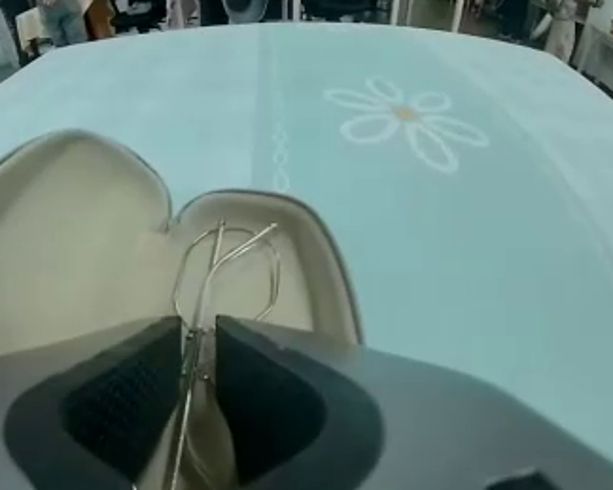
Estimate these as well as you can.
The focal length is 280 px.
The real-world distance between the surface at (303, 87) and the surface at (95, 125) is approximately two hundred fifteen millimetres.
In the comparison between the surface at (4, 35) and the surface at (190, 176), the closer to the camera is the surface at (190, 176).
The depth of the surface at (303, 87) is two hundred sixty-eight millimetres.
The scene depth at the surface at (95, 125) is two hundred millimetres.
